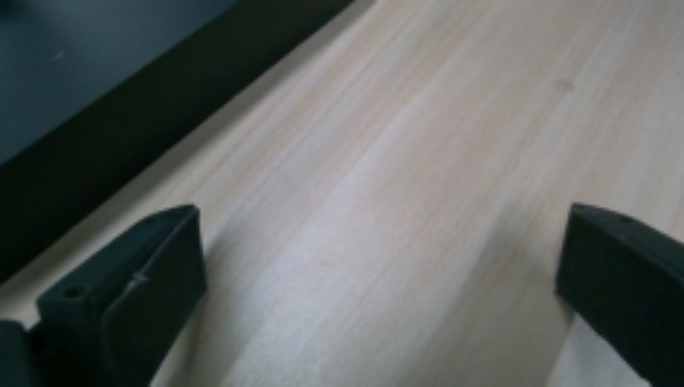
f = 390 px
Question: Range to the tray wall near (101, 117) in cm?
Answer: I'd estimate 9.4 cm.

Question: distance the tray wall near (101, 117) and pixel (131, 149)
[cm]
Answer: About 1.3 cm apart.

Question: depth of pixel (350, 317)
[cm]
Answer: Pixel (350, 317) sits about 9.5 cm away.

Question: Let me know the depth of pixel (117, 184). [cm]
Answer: Estimated at 10.9 cm.

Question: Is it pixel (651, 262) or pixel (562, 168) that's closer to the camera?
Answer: It's pixel (651, 262).

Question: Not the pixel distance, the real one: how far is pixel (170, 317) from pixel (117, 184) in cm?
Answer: Estimated: 5.5 cm.

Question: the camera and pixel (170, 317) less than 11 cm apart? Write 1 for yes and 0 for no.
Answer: 1

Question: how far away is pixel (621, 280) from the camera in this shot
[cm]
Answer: Around 6.9 cm.

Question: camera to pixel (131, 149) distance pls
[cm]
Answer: About 10.6 cm from the camera.

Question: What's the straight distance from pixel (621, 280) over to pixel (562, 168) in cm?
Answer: I get 5.3 cm.

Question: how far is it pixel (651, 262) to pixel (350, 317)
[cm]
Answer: Looks like 6.2 cm.

